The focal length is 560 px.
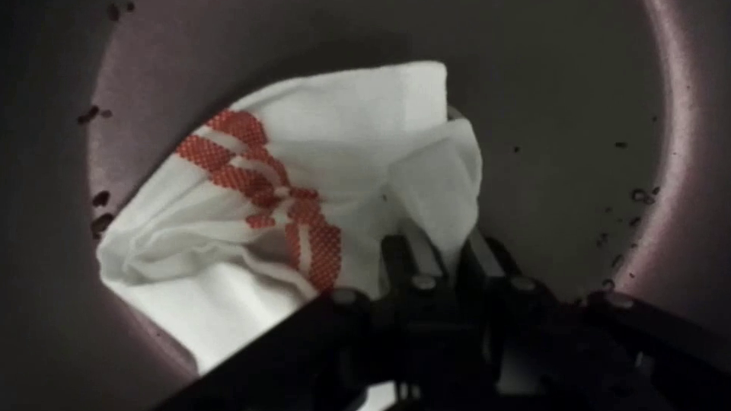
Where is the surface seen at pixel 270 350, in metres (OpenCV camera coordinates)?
(-0.018, 0.027, 0.104)

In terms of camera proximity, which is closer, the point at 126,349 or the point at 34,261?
the point at 34,261

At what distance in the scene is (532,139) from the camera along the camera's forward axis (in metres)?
0.228

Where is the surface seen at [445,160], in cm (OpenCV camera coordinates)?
(2.3, -1.3, 16.0)

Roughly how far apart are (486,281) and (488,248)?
0.062 ft

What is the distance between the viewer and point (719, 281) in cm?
24.3

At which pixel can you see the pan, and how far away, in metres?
(532, 52), 0.216 metres

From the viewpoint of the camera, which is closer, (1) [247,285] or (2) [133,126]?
(1) [247,285]

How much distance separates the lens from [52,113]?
6.94 inches

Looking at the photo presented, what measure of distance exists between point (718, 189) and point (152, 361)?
239 millimetres

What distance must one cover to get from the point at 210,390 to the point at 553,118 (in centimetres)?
18.0

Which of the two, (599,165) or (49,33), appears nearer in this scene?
(49,33)

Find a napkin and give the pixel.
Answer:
(340,113)

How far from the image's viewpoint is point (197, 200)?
0.565 feet

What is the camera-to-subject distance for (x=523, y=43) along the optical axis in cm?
21.4

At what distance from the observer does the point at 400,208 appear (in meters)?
0.162

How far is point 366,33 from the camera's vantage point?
200 mm

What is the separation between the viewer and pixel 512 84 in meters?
0.219

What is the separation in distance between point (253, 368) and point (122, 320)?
128mm
